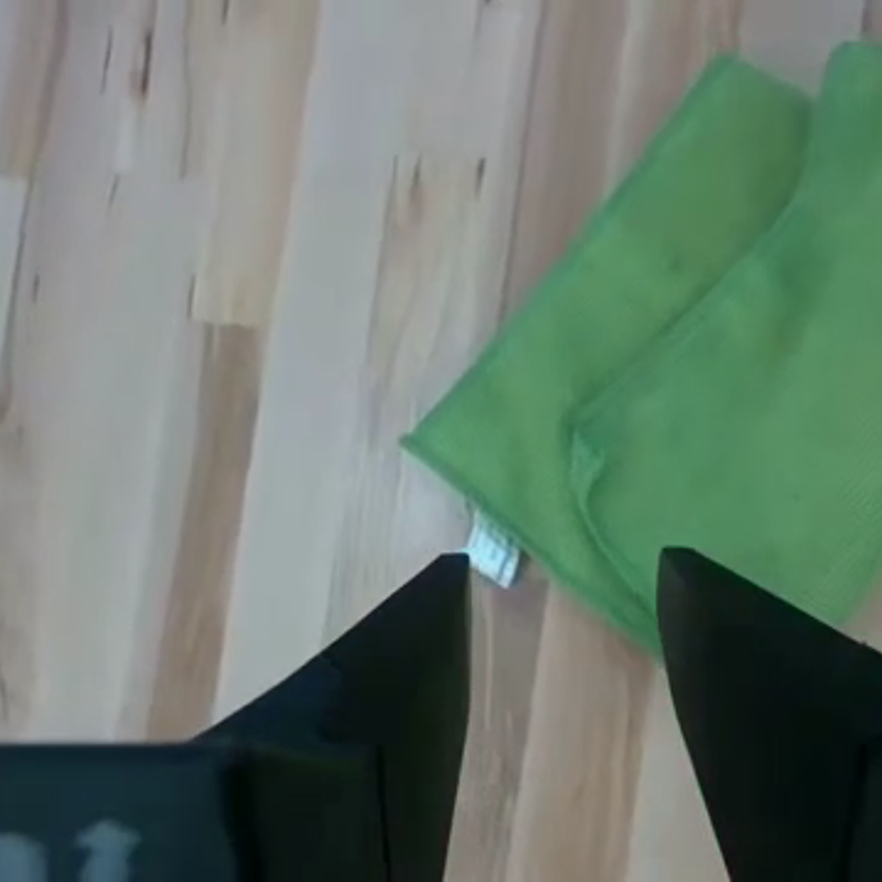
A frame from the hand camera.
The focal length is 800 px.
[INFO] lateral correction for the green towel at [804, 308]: right
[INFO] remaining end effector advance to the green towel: 196 millimeters
